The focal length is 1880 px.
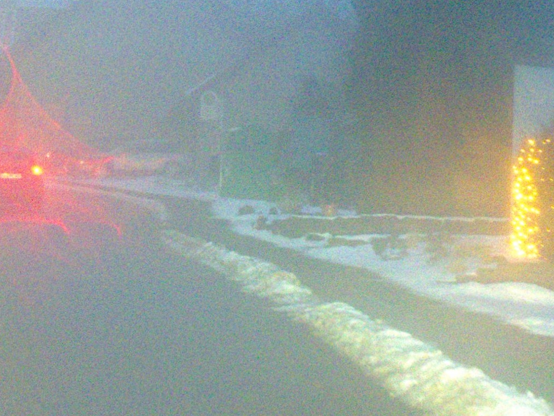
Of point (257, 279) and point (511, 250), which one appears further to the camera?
point (511, 250)

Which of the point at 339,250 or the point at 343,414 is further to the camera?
the point at 339,250

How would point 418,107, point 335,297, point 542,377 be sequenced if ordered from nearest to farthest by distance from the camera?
point 542,377
point 335,297
point 418,107

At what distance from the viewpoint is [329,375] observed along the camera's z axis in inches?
541

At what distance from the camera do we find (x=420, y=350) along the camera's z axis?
14.1 metres

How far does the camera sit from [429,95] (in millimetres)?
39300

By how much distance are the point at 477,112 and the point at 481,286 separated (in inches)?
704

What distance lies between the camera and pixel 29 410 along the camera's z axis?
11.5 m

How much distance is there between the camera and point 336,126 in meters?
53.0

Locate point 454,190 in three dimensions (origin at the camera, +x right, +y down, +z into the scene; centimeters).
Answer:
(368, -35, 3921)

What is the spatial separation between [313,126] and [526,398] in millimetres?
41683

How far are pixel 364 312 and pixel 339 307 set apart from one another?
0.50 metres

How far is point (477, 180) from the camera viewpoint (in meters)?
39.1

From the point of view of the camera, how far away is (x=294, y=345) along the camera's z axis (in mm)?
15452

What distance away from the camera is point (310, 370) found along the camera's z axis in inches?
556

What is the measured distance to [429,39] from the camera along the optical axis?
128ft

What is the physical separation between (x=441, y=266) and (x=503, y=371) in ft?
33.7

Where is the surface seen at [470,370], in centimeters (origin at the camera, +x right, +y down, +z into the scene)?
(127, 106, 1239)

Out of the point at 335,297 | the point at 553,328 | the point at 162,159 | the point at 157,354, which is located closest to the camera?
the point at 157,354

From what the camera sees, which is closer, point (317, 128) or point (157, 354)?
point (157, 354)

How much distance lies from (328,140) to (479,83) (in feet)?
48.7

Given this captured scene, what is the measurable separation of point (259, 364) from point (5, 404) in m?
2.84

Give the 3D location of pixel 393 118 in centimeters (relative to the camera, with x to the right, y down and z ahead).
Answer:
(246, -186, 3954)
